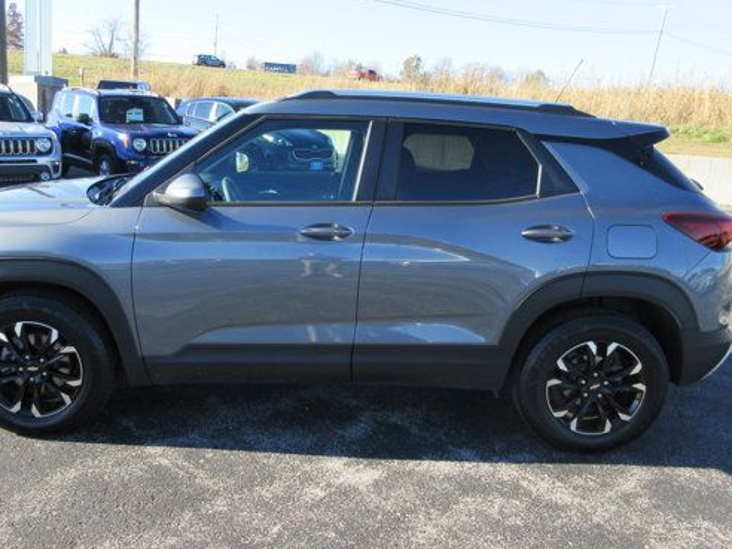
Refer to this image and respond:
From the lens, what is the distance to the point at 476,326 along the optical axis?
3641mm

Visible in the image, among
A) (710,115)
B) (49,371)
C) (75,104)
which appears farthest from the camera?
(710,115)

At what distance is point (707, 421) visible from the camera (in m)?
4.37

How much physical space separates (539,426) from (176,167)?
7.53 ft

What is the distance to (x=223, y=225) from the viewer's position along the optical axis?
136 inches

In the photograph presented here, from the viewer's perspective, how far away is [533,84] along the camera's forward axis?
2378cm

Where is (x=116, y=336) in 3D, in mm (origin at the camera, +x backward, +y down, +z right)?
(-3528, 313, -1248)

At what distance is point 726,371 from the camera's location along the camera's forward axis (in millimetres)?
5250

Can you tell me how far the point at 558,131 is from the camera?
3712mm

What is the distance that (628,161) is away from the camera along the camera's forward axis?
3.73 metres

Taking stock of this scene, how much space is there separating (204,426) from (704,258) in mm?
2735

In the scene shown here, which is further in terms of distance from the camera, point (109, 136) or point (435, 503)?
point (109, 136)

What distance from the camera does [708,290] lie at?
3.71 metres

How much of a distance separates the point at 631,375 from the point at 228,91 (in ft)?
107

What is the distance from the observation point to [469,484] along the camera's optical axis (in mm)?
3492

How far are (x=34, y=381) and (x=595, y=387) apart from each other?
2885 mm

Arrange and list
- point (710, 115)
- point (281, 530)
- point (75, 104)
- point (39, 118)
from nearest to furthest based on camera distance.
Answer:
point (281, 530), point (39, 118), point (75, 104), point (710, 115)

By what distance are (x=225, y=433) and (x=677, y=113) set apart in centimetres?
2049

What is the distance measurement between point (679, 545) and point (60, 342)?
9.91 ft

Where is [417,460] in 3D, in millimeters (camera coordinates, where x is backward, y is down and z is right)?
(-3679, 951, 261)

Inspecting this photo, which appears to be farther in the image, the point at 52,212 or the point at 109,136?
the point at 109,136

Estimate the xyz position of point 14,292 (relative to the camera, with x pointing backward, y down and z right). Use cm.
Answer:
(-355, 9, -178)

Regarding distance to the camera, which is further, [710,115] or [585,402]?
[710,115]
